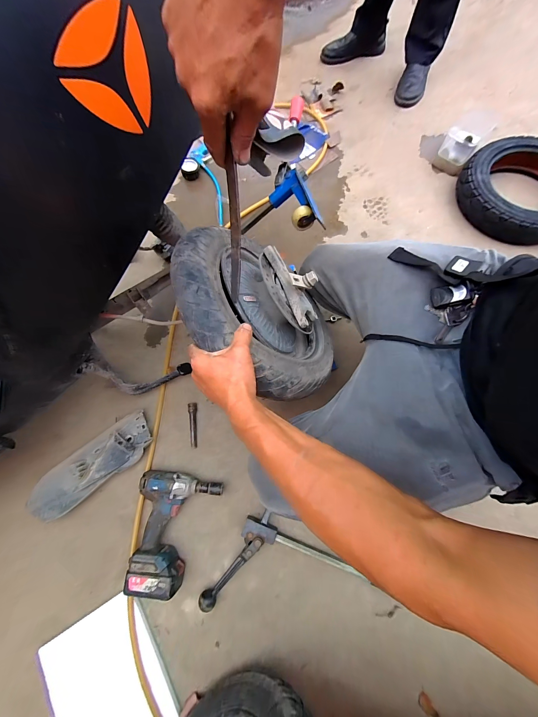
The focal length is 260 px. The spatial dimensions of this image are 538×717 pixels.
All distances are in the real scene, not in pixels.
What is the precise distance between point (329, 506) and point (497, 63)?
1.894 m

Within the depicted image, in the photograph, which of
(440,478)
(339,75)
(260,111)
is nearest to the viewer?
(260,111)

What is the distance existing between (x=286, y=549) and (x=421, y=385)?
513 mm

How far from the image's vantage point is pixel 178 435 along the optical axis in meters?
0.729

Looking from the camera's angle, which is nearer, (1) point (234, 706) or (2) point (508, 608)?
(2) point (508, 608)

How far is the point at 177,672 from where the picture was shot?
0.584 meters

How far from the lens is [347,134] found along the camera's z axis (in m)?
1.049

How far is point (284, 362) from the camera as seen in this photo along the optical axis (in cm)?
42.8

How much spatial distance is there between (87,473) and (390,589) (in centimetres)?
76.2

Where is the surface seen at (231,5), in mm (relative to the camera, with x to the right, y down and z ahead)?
(-26, -242, 181)

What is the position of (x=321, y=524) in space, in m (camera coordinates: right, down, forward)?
(0.049, 0.154, 0.245)

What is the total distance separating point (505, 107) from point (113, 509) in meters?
1.967

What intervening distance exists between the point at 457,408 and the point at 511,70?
64.99 inches

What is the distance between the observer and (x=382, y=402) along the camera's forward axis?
0.419 meters

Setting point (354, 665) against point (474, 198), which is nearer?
point (354, 665)

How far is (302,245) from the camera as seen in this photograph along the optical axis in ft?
3.029

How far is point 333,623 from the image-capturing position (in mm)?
652

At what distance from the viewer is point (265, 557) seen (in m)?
0.626

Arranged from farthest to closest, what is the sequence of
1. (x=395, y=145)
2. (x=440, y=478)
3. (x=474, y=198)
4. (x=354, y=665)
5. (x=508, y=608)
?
(x=395, y=145), (x=474, y=198), (x=354, y=665), (x=440, y=478), (x=508, y=608)

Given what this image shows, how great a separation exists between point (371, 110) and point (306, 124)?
0.270 m

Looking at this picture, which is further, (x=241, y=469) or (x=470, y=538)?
(x=241, y=469)

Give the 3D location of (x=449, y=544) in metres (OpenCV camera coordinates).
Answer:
(0.146, 0.150, 0.213)

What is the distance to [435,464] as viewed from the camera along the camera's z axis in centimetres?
37.7
